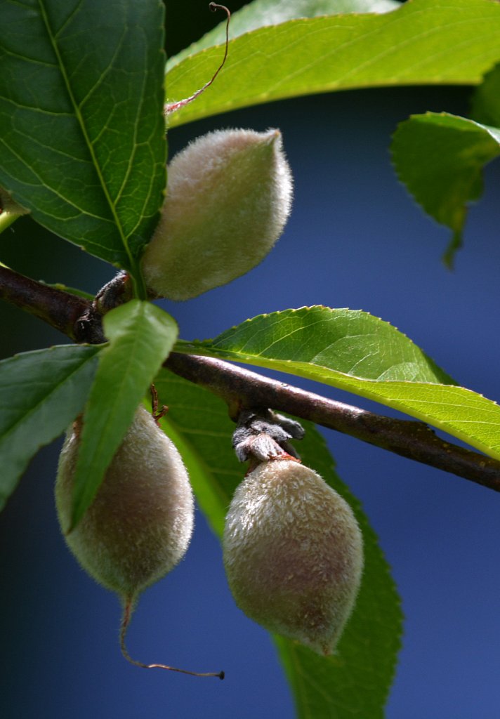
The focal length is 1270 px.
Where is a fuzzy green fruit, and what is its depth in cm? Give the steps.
Position in the image: (293, 552)
Opposite edges: (269, 462), (321, 654)
Size in the image = √((321 − 269)² + (654 − 462)²) = 199 px
True size ≈ 2.9 cm
Distance = focal length × true size / size in the image = 1270 × 2.9 / 199 = 18.5 cm
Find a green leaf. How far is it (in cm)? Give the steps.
Position in the image: (119, 390)
Opposite edges: (71, 526), (151, 304)
Size in the image = √((151 − 71)² + (526 − 304)²) = 236 px
True size ≈ 3.0 cm
Distance = focal length × true size / size in the image = 1270 × 3.0 / 236 = 16.1 cm
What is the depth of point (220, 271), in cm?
19.0
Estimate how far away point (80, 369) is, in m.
0.177
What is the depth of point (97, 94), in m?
0.184
